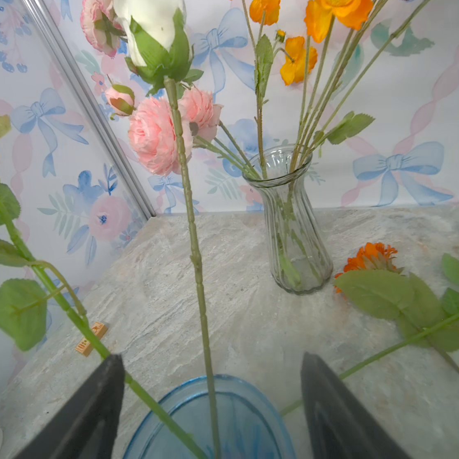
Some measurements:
**Question:** How far off are the gripper fingertips from the flower stem at <451, 319>, in cm?
**Answer:** 40.3 cm

